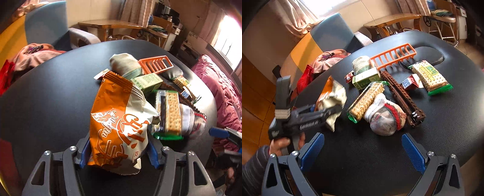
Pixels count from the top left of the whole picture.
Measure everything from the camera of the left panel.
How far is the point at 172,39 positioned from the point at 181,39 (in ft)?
1.087

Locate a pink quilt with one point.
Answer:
(219, 90)

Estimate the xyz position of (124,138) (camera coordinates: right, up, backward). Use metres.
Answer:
(0.005, -0.029, -0.077)

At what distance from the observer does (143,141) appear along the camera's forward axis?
3.27 inches

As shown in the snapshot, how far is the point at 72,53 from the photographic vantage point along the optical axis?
256mm

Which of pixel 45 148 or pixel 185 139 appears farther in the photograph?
pixel 185 139

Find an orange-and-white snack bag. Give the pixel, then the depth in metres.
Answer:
(121,120), 0.088 metres

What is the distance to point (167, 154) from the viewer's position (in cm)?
6.4

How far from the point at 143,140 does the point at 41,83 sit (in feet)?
0.844

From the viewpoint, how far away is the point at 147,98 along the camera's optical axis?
0.190 meters

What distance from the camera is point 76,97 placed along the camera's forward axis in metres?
0.167

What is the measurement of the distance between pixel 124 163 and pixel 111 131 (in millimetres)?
36

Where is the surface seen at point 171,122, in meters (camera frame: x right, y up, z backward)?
(0.083, -0.027, -0.129)

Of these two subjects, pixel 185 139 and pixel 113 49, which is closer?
pixel 185 139

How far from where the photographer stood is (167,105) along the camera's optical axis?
150 mm

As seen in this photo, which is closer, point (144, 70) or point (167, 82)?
point (144, 70)

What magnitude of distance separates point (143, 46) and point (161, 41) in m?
1.494

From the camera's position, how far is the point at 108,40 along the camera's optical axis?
69.9 cm

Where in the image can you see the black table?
(53, 93)

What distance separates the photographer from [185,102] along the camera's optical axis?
6.87 inches
